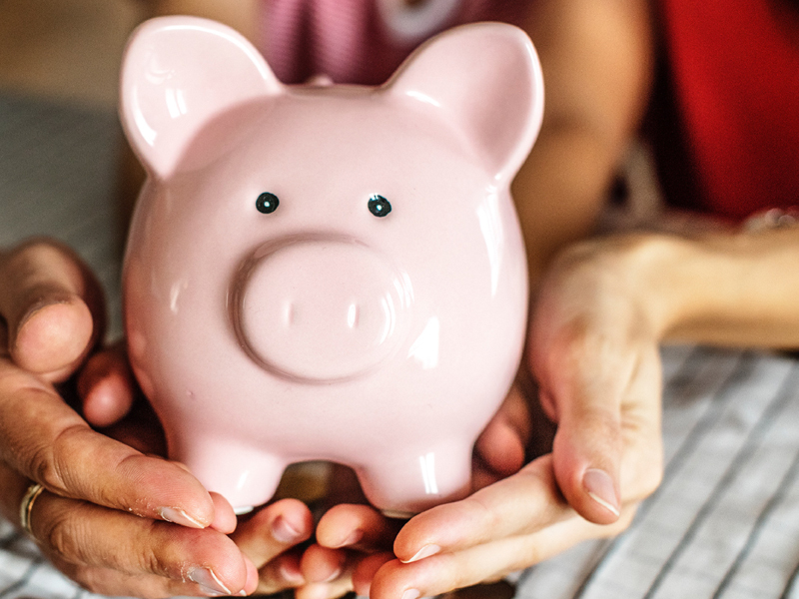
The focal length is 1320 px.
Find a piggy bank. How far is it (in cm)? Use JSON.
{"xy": [328, 257], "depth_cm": 39.4}
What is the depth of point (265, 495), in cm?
44.2
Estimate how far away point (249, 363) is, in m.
0.410
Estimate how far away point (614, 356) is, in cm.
46.4
